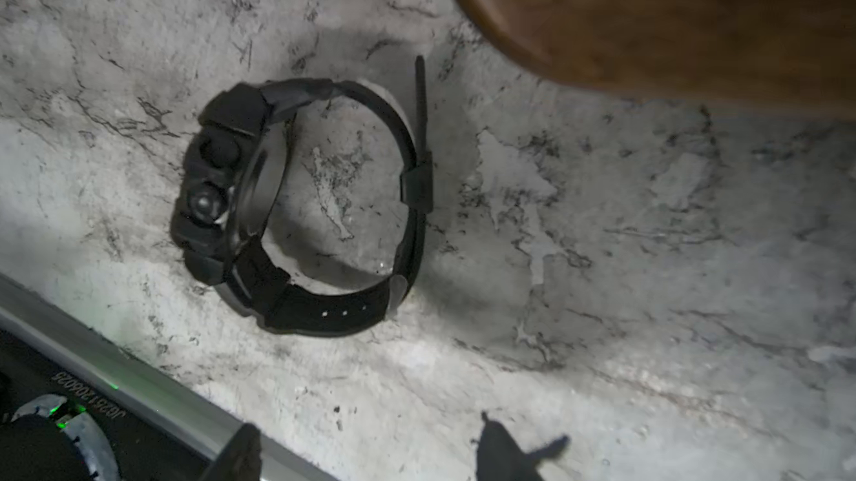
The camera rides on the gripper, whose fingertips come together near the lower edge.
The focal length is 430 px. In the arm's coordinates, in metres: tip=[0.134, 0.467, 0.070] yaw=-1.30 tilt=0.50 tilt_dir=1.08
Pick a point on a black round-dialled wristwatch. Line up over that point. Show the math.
Black round-dialled wristwatch: pixel (238, 150)
Spot straight below the gripper: (434, 345)
Error right in the image ~ -0.040 m
Error up in the image ~ 0.062 m
Image right, in the arm's axes = (cos(yaw), sin(yaw)) = (cos(-1.30), sin(-1.30)) = (0.267, -0.964)
Image up, in the arm's axes = (-sin(yaw), cos(yaw)) = (0.964, 0.267)
Move = error right * image right + error up * image up = -0.040 * (0.267, -0.964) + 0.062 * (0.964, 0.267) = (0.049, 0.055) m
Goal = tip + move = (0.134, 0.467) + (0.049, 0.055) = (0.183, 0.522) m
Distance to move = sqrt(0.049**2 + 0.055**2) = 0.074 m
Lined up already (within 0.02 m)? 0.074 >= 0.02, so no
